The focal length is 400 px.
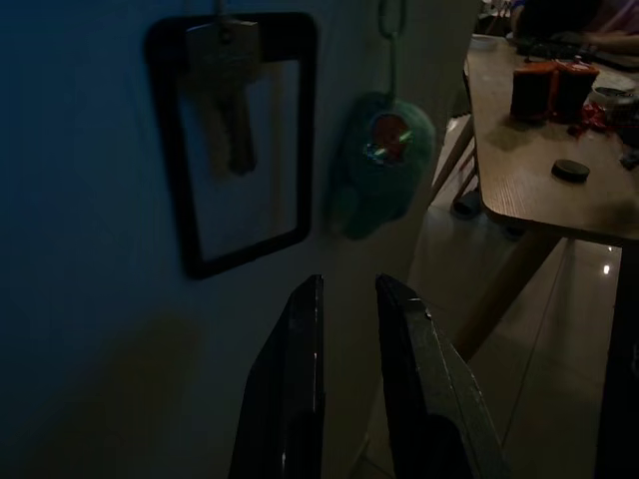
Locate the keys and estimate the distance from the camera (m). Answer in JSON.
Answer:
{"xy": [227, 110], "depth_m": 0.146}

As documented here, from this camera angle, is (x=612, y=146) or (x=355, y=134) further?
(x=612, y=146)

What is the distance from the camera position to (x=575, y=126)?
70.8 centimetres

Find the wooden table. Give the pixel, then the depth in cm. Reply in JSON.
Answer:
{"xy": [538, 195], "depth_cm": 53.6}

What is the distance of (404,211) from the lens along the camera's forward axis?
27.9cm

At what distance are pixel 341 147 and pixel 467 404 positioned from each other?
198 millimetres

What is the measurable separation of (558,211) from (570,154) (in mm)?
188

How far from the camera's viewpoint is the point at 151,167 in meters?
0.137

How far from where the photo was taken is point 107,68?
11.3cm

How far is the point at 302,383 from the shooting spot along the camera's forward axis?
71 millimetres

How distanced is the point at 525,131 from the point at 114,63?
73.9cm

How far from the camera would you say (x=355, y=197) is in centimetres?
25.6

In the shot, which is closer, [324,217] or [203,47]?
[203,47]

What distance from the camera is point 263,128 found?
16.5 cm

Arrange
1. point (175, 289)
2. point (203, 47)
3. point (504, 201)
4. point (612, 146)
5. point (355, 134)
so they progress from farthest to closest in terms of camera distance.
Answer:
point (612, 146)
point (504, 201)
point (355, 134)
point (175, 289)
point (203, 47)

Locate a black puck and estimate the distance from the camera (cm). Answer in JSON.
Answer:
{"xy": [571, 171], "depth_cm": 56.7}

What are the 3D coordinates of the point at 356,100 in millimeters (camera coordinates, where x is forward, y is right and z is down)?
(239, 22, -84)

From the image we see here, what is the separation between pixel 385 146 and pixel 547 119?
2.103 ft

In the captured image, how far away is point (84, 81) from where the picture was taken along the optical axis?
0.109 meters

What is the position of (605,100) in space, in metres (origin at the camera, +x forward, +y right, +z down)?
(0.762, 0.550, -0.270)
